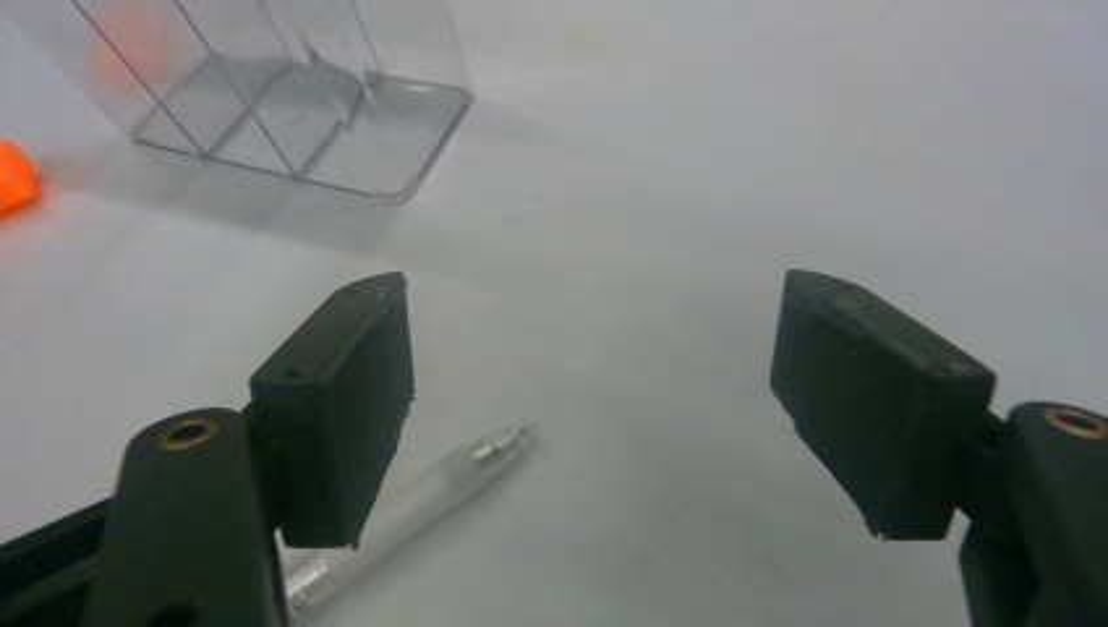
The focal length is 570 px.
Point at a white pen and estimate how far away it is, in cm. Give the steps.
Pixel: (450, 482)
Edge pixels: (394, 495), (420, 531)
Span in pixels = √((420 − 394)² + (531 − 495)²) = 44 px
Actual span ≈ 1.0 cm
Depth = focal length × actual span / span in pixels = 570 × 1.0 / 44 = 13.0 cm
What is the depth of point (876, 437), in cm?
7.6
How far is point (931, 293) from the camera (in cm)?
15.4
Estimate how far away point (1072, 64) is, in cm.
19.4
